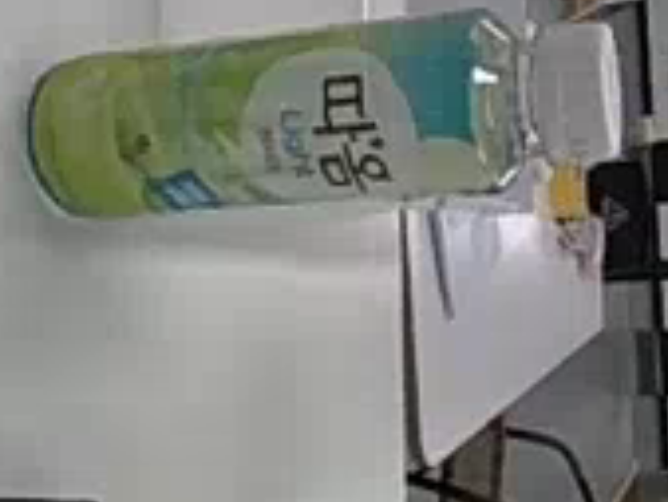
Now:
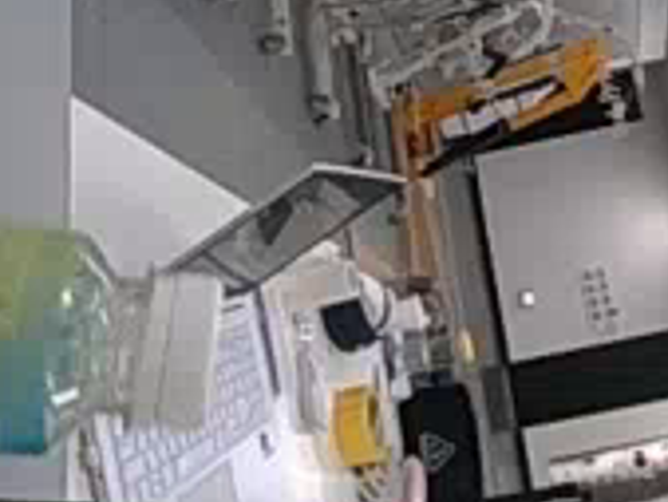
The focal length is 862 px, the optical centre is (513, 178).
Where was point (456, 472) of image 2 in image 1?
[627, 234]
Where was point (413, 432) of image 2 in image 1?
[597, 196]
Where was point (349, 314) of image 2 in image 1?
hidden
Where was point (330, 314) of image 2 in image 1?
hidden
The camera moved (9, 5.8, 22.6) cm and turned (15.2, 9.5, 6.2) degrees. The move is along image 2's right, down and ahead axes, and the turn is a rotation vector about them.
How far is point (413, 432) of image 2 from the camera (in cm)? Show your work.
Match in image 1: (597, 196)
Lens distortion: small
Without the rotation = (597, 196) rotated by (-15.2, -9.5, -6.2) degrees = (468, 430)
Parallax in x = 468 - 413 = 55 px
Pixels from centre = 468 - 513 = -45 px
Depth = (focal length × move right - pixels from centre × move ahead) / parallax = (862 × 9 - (-45) × 22.6) / 55 = (7758 - (-1017)) / 55 = 8775 / 55 = 159.5 cm
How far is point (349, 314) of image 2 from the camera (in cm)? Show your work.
Match in image 1: hidden, so can't triangulate
Depth ≈ 127.0 cm
